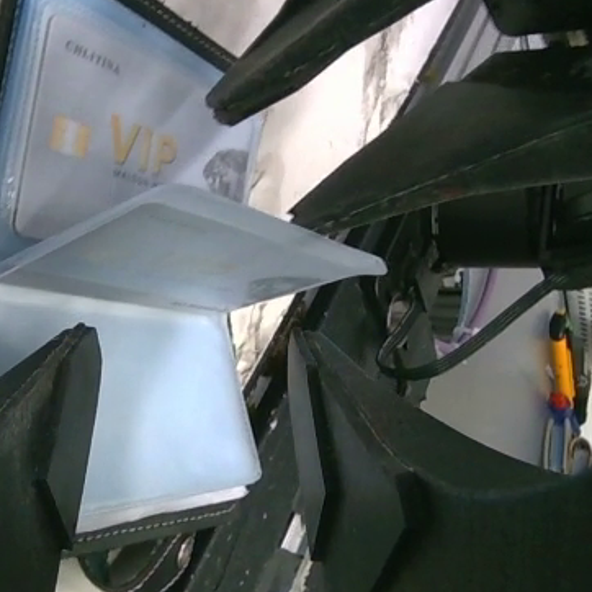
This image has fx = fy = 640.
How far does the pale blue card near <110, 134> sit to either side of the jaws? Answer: Left: 2.3 cm
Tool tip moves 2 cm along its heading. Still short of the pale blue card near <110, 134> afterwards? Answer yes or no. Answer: Yes
